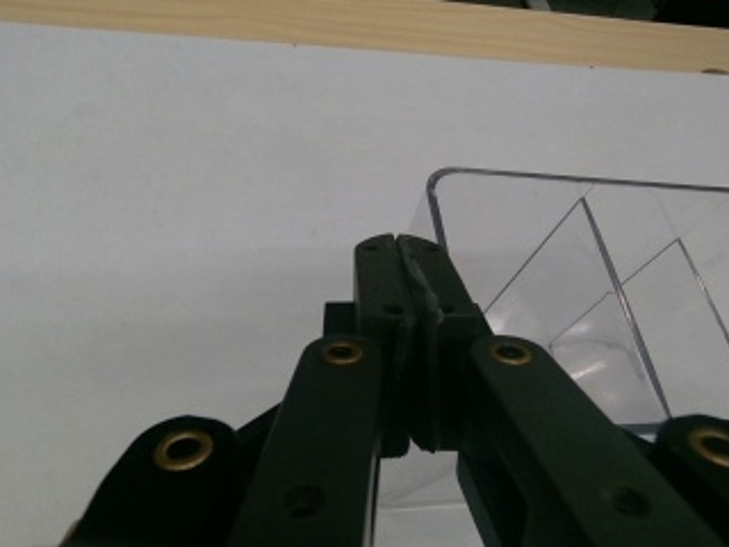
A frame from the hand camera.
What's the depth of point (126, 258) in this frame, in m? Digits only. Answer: 0.201
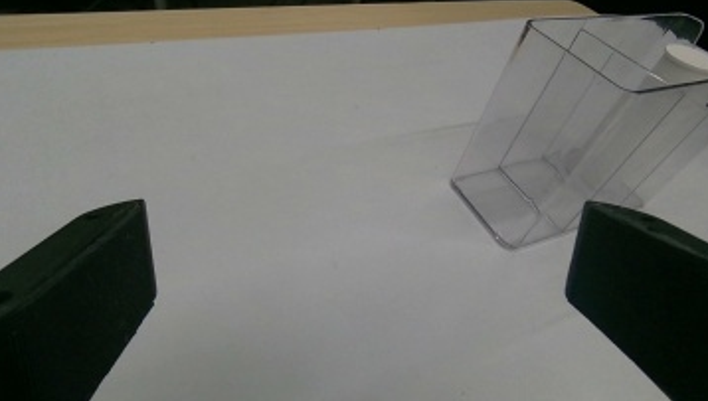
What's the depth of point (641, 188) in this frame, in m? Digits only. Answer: 0.261
